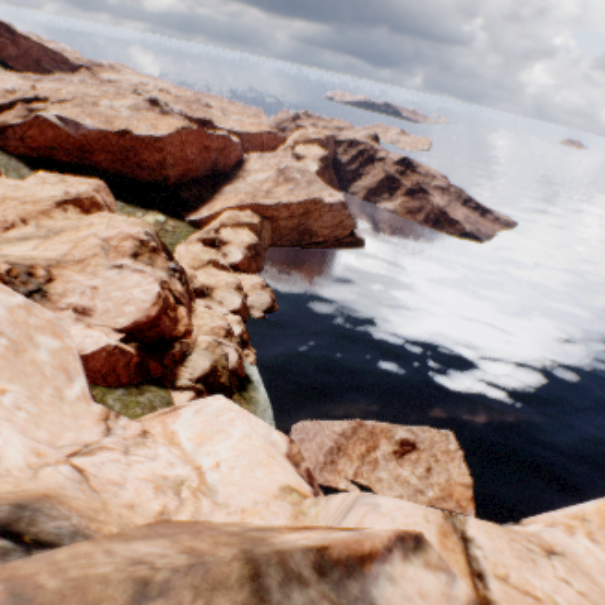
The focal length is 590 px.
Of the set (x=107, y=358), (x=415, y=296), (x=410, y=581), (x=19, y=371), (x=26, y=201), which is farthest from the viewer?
(x=415, y=296)

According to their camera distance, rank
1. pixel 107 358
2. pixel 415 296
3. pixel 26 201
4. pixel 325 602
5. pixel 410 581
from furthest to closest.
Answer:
pixel 415 296
pixel 26 201
pixel 107 358
pixel 410 581
pixel 325 602

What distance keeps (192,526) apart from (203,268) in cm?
5902

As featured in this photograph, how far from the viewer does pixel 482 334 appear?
71608 mm

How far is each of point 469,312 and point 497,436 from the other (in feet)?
90.2

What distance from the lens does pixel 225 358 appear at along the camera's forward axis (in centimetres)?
4677

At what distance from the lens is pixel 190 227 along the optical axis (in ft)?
254

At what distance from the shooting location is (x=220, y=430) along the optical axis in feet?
48.0

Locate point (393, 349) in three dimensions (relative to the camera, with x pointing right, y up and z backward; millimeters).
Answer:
(9448, -5248, -62561)

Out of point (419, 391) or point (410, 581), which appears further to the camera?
point (419, 391)

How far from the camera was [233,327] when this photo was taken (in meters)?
54.6

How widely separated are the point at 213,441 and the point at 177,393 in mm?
28861

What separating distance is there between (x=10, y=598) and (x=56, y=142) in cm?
7836

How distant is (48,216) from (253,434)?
4857 cm

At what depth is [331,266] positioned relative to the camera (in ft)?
265

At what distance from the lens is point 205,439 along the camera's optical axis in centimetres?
1422

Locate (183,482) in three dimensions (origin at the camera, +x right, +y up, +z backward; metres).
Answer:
(-2.55, -3.88, -12.17)

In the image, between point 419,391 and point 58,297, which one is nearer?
point 58,297

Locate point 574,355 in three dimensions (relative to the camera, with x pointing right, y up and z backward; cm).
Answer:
(3217, -666, -7228)

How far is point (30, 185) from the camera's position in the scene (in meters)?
60.2

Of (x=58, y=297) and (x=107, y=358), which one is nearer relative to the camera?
(x=107, y=358)

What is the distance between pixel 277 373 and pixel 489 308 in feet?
126

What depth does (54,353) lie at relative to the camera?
15.6 meters
